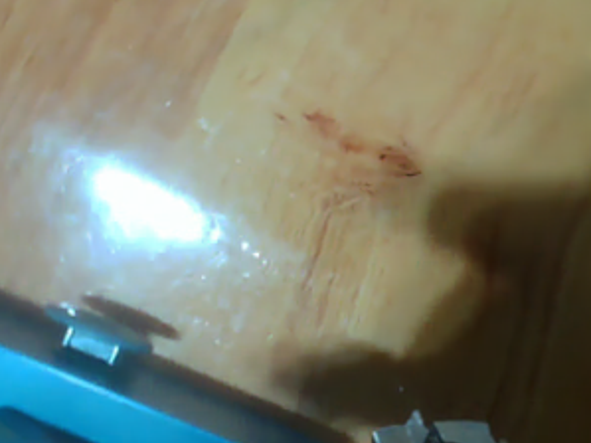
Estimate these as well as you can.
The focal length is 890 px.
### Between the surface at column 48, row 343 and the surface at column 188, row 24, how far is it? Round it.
0.13 m

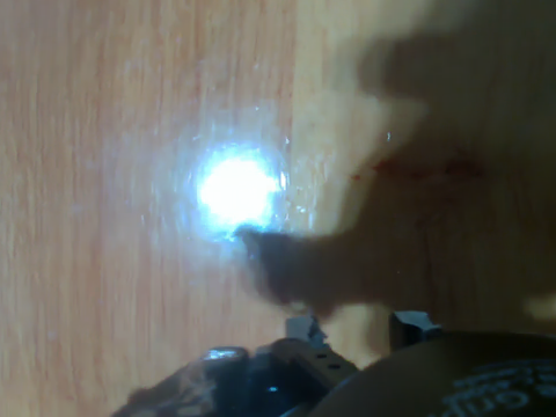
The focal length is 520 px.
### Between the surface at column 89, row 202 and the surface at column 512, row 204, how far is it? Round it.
0.21 m

